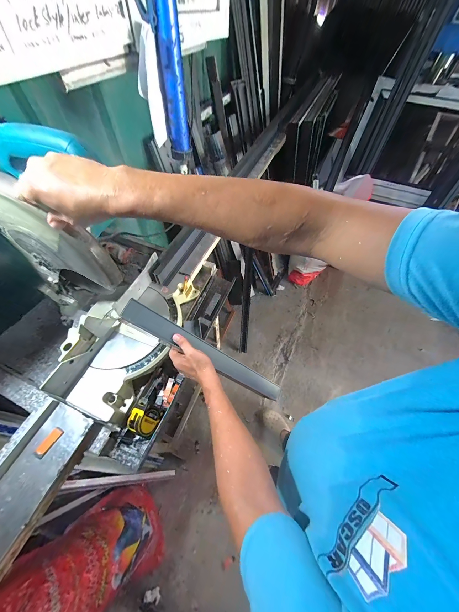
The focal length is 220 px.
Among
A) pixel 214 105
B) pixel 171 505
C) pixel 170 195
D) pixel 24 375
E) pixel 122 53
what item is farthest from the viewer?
pixel 214 105

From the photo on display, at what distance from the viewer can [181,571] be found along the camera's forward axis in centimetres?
100.5

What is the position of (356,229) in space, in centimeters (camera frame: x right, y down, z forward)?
(13.4, -8.0, 23.5)

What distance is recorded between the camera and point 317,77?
1880 mm

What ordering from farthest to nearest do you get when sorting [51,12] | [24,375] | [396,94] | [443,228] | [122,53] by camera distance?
[396,94]
[24,375]
[122,53]
[51,12]
[443,228]

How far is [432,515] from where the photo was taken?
15.9 centimetres

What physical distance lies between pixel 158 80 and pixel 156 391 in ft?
2.662

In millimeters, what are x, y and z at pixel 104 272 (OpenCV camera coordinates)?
(-221, -59, 393)

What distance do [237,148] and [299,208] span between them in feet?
4.607

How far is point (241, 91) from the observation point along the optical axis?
130.2cm

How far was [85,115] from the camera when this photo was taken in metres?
0.740

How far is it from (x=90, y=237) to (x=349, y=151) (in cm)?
222.0

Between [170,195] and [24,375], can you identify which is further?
[24,375]

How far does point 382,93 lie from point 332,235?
6.399ft

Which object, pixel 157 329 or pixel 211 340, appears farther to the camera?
pixel 211 340

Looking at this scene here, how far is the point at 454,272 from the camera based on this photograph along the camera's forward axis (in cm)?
18.5

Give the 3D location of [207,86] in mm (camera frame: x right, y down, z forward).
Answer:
(-115, -1140, 1155)

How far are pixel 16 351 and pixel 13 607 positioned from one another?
58.9cm

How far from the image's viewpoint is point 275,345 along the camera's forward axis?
1.580m

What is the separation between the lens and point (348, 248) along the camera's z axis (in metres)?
0.249

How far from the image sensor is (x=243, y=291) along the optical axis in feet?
5.360

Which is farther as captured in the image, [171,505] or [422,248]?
[171,505]

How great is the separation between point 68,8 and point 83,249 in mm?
396
